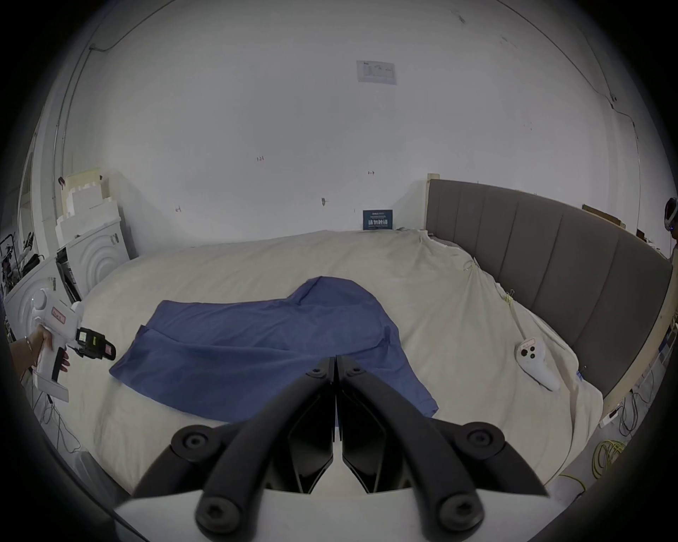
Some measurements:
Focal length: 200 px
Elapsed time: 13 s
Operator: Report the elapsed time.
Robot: The elapsed time is 13 seconds.
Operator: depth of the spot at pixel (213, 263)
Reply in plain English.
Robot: 76.8 cm, roughly.
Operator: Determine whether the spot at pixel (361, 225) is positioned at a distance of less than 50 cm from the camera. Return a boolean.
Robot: False
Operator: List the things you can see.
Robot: In view are a blue cloth, a bed with a pale sheet and padded headboard, a hand holding a white device, white machines, cables, a small dark sign and a paper on the wall.
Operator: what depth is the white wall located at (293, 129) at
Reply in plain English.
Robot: The camera is 88.3 cm from the white wall located at (293, 129).
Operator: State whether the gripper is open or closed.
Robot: The gripper is closed.
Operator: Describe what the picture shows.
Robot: A wide-angle view past a black gripper shows a blue cloth spread on a bed with a cream sheet and a grey padded headboard, while a hand holds a white handheld device at the left.
